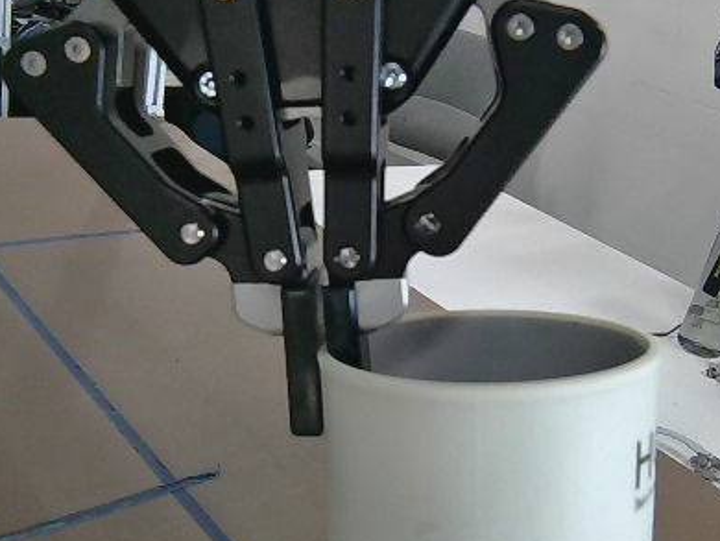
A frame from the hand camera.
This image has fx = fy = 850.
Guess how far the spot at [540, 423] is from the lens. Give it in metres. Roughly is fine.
About 0.16 metres from the camera.
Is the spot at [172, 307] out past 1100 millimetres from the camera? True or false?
false
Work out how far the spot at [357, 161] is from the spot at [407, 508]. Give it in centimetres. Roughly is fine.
Close to 8 centimetres.
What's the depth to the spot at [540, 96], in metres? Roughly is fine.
0.19 metres from the camera.
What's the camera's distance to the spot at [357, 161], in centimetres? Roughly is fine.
It's 20 centimetres away.
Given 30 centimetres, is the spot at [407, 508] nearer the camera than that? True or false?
true
